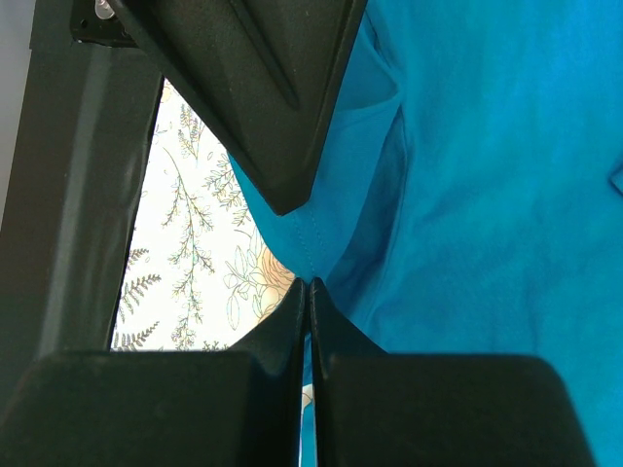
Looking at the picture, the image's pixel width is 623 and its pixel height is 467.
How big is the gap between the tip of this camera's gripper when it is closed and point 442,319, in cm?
8.0

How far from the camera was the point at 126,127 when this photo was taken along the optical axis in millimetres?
255

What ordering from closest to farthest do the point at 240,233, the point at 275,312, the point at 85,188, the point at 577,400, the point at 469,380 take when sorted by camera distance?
the point at 469,380, the point at 275,312, the point at 577,400, the point at 240,233, the point at 85,188

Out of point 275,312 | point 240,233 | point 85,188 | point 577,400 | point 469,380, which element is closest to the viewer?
point 469,380

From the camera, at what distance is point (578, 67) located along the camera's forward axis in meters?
0.171

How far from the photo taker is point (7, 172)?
29.1cm

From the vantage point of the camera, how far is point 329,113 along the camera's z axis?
0.111m

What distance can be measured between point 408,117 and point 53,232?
0.258m

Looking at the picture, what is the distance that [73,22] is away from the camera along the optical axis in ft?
0.871

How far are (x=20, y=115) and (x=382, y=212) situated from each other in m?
0.284

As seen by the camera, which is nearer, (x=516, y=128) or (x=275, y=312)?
(x=275, y=312)

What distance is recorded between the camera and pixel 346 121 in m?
0.172

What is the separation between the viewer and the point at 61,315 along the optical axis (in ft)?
0.894

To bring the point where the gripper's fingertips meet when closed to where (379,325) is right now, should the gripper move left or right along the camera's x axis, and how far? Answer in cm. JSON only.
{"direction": "right", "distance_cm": 3.6}

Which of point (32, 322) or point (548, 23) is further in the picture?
point (32, 322)

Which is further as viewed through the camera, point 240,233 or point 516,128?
point 240,233

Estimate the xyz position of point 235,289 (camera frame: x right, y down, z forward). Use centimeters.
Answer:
(-4.6, 3.1, 22.8)

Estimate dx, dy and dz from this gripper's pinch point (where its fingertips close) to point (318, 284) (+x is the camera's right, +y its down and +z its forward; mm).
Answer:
(4, -3, -14)

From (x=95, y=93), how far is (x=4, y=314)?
7.22 inches

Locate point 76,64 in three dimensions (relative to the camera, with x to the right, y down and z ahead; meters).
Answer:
(-0.168, -0.124, 0.270)

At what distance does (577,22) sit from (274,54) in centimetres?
15.6

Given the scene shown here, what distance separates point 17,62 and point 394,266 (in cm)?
31.9

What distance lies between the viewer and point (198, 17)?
93 millimetres

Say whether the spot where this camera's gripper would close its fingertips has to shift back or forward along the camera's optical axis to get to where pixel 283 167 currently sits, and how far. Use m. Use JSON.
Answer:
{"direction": "back", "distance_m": 0.032}

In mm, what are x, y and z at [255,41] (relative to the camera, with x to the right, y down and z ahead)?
(-14, -50, 97)

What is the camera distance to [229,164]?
230mm

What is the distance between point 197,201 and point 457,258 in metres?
0.154
